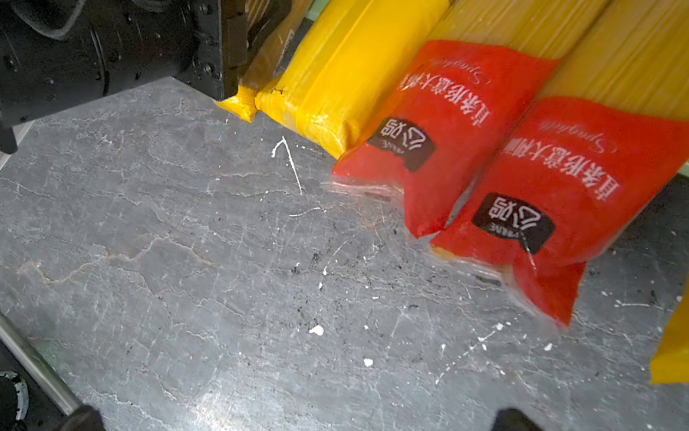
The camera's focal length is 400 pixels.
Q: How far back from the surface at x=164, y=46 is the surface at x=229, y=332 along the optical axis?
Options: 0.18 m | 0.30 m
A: 0.18 m
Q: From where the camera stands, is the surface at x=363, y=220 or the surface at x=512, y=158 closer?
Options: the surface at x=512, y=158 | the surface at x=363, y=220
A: the surface at x=512, y=158
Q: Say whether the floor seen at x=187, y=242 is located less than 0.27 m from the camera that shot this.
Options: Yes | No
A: No
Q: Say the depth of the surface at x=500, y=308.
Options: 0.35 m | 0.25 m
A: 0.35 m
